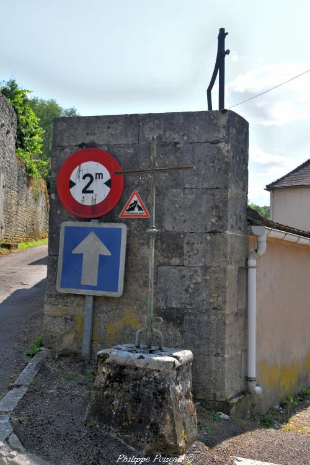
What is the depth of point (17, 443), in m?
3.34
